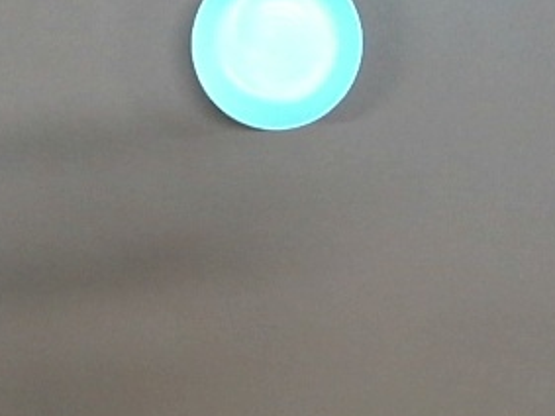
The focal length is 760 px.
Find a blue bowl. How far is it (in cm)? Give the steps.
Location: (279, 38)
Endpoints: (193, 43), (361, 43)
Apparent span = 361 − 193 = 168 px
Actual span ≈ 12.2 cm
Distance = focal length × actual span / apparent span = 760 × 12.2 / 168 = 55.2 cm
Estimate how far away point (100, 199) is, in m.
0.606
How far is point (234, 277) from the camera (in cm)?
61.5
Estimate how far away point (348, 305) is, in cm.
61.5
